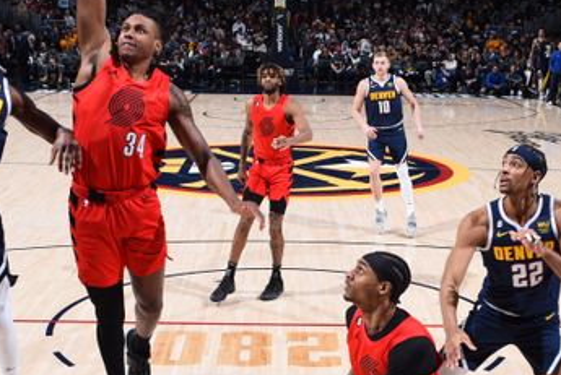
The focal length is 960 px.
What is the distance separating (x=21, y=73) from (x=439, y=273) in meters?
19.6

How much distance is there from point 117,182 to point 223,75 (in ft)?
74.3

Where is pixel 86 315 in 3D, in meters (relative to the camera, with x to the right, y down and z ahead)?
(-1.49, 0.99, 7.37)

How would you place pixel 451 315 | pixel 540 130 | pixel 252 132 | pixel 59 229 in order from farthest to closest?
pixel 540 130 > pixel 59 229 > pixel 252 132 > pixel 451 315

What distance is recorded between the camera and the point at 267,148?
7756 mm

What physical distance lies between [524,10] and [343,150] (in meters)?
20.2

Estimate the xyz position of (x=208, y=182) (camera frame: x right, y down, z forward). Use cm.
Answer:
(-33, -2, 442)

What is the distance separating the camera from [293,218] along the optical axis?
10.8m

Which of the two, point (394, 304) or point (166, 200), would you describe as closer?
point (394, 304)

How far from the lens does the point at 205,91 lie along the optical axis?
25772 mm

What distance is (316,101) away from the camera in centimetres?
2360

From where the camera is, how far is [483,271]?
8821 millimetres

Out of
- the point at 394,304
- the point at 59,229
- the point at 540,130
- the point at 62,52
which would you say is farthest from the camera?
the point at 62,52

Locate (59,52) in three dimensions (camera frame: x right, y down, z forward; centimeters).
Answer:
(-623, -379, 2718)

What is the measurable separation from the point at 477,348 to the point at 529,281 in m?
0.43

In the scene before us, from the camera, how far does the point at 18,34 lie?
89.3 feet

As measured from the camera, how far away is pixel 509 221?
4.55 metres

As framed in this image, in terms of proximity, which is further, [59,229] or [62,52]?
[62,52]

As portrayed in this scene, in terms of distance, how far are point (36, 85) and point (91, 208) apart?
2299 cm

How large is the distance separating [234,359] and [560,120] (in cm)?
1564

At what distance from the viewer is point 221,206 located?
36.9 ft

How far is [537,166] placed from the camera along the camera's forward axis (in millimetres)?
4400

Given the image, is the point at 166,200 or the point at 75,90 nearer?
the point at 75,90
